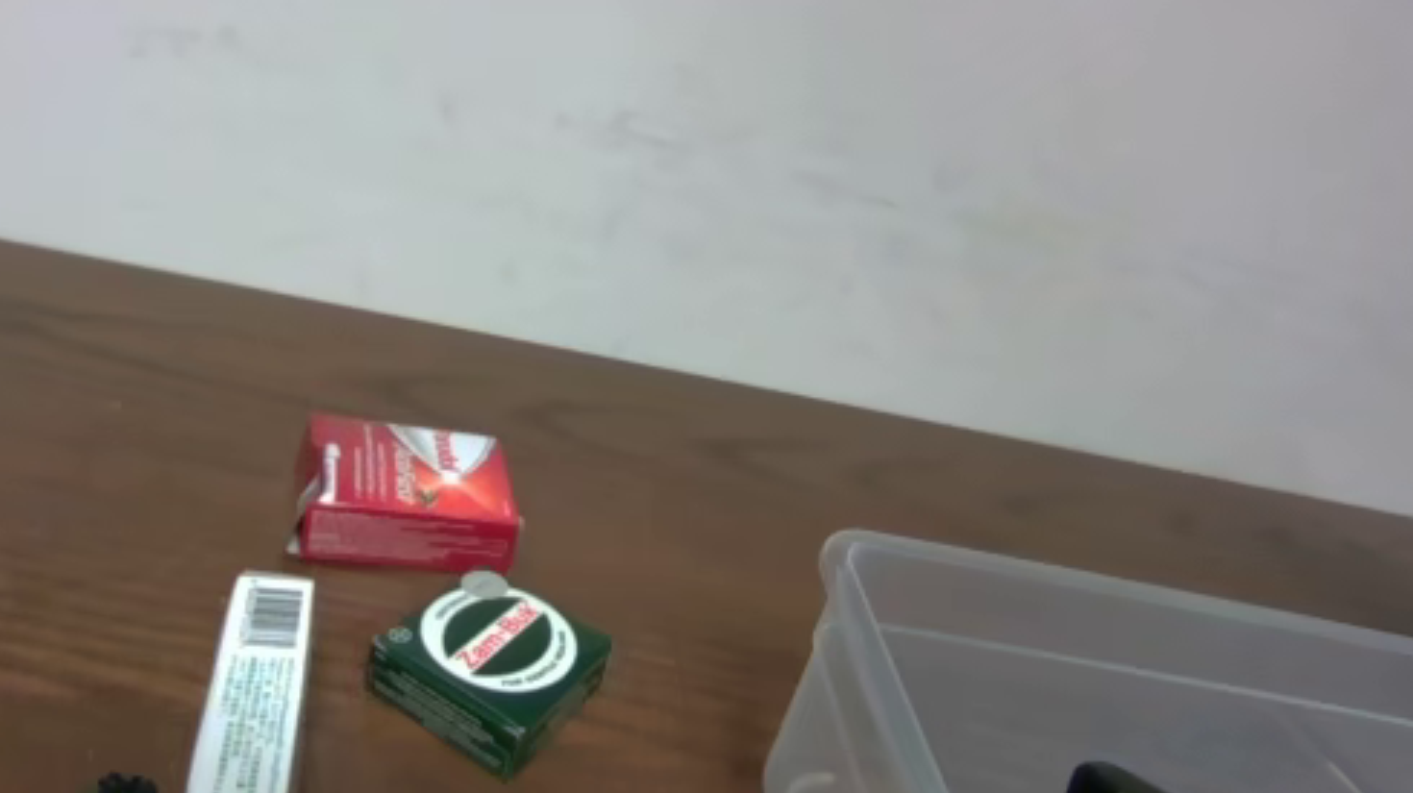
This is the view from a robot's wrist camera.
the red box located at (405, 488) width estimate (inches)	3.4
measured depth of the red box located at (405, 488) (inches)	15.2
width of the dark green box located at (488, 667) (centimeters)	6.4
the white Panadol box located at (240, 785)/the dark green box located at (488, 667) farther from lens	dark green box
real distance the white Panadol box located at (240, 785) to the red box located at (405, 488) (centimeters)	17.4
